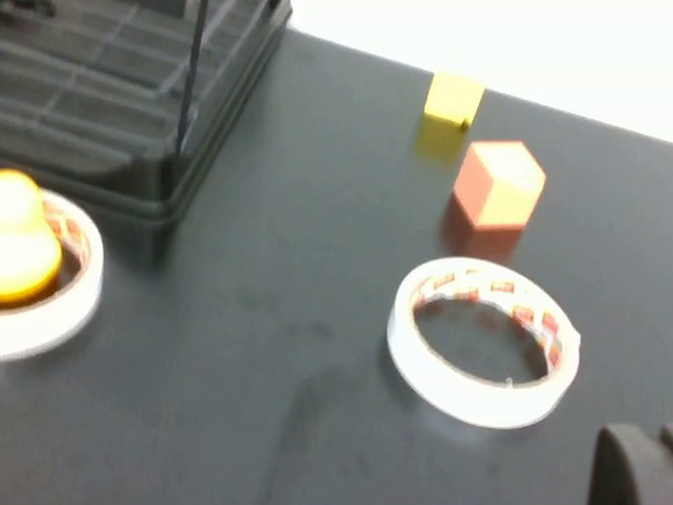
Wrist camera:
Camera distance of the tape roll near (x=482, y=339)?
Somewhere near 42 cm.
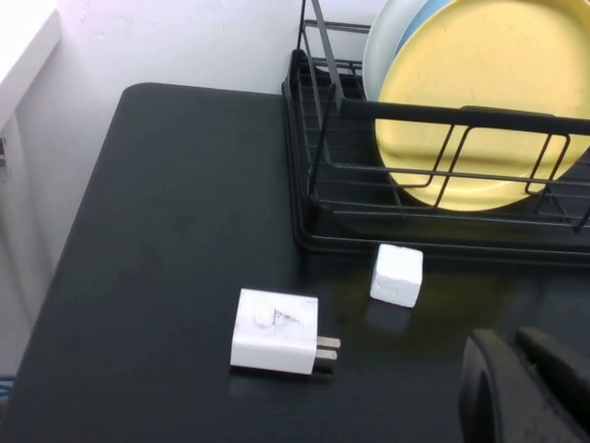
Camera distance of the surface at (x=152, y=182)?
Somewhere near 51 cm.
